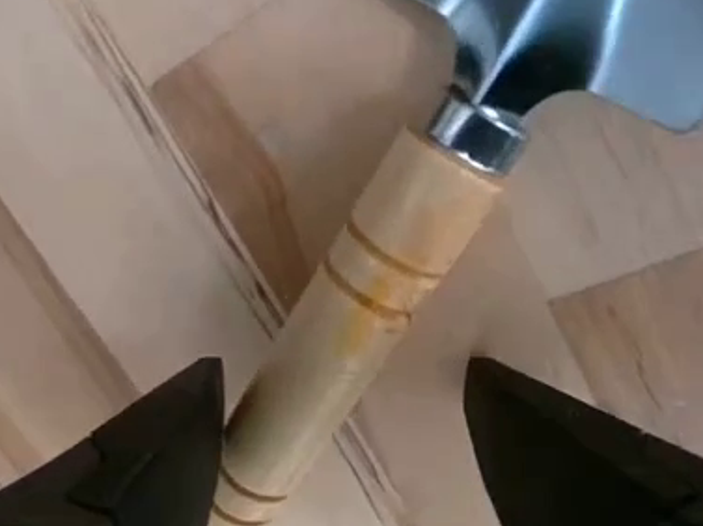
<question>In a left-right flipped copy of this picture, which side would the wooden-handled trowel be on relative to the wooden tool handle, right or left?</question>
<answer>left</answer>
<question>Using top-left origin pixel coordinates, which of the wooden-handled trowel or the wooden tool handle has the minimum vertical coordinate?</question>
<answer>the wooden-handled trowel</answer>
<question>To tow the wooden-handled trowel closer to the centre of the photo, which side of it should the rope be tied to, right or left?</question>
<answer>left</answer>
